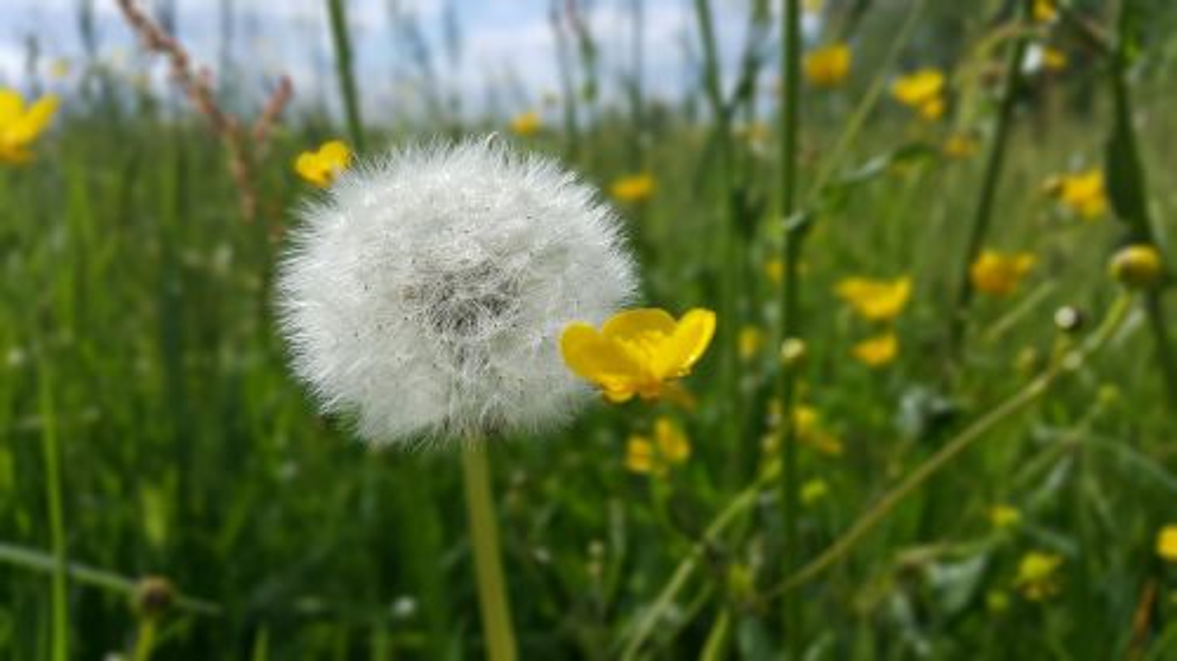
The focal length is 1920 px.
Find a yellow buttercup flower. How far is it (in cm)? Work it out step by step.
Pixel: (636, 351)
Edges: (566, 363), (714, 332)
Span in the image = √((714 - 566)² + (363 - 332)²) = 151 px
Actual span ≈ 2.1 cm
Distance from the camera = focal length × actual span / span in the image = 1920 × 2.1 / 151 = 26.7 cm
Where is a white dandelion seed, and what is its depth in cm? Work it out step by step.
Pixel: (448, 290)
Edges: (288, 337), (617, 238)
Span in the image = √((617 - 288)² + (337 - 238)²) = 344 px
Actual span ≈ 4.8 cm
Distance from the camera = focal length × actual span / span in the image = 1920 × 4.8 / 344 = 26.8 cm
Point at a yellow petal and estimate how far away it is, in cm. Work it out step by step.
Pixel: (599, 361)
Edges: (563, 332), (634, 391)
Span in the image = √((634 - 563)² + (391 - 332)²) = 92 px
Actual span ≈ 1.2 cm
Distance from the camera = focal length × actual span / span in the image = 1920 × 1.2 / 92 = 25.0 cm
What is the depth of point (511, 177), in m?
0.282
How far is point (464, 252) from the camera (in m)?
0.269
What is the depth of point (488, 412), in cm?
25.7
